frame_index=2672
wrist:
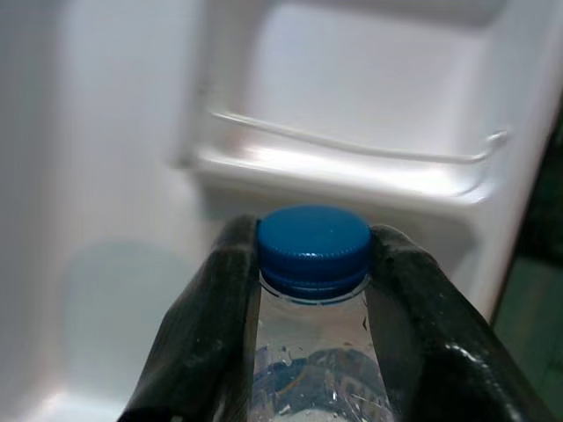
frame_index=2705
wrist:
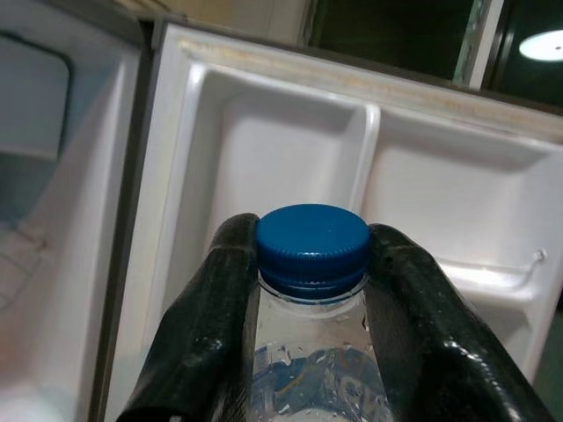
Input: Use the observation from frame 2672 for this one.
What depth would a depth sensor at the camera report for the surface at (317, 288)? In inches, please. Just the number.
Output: 3.1
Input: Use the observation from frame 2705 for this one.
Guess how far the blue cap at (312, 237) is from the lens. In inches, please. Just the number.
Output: 3.2
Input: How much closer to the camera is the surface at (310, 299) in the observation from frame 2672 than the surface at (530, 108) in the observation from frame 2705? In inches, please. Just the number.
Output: 8.4
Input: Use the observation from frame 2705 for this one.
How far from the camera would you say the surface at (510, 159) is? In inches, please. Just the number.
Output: 12.3
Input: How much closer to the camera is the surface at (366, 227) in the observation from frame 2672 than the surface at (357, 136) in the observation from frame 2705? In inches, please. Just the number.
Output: 7.5
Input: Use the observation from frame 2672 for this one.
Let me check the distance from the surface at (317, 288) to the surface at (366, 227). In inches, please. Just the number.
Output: 0.8
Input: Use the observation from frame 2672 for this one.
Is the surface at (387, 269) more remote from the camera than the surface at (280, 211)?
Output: No
